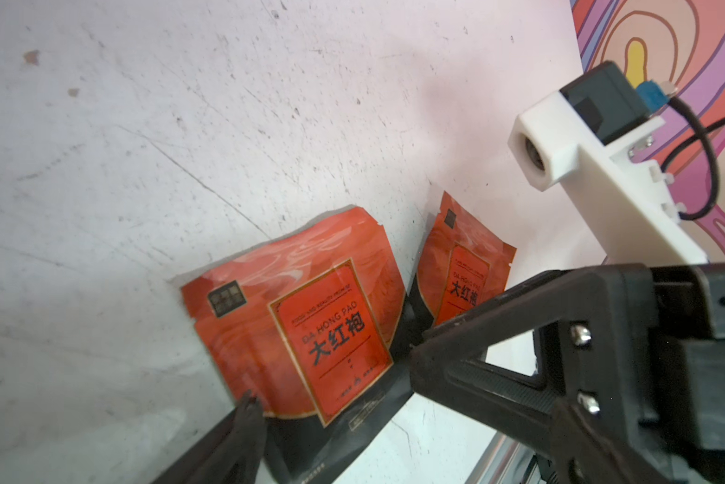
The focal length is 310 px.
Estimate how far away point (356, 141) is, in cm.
14.9
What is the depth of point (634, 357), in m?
0.099
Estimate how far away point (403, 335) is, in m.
0.151
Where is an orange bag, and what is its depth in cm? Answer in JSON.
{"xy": [295, 310], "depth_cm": 11.6}
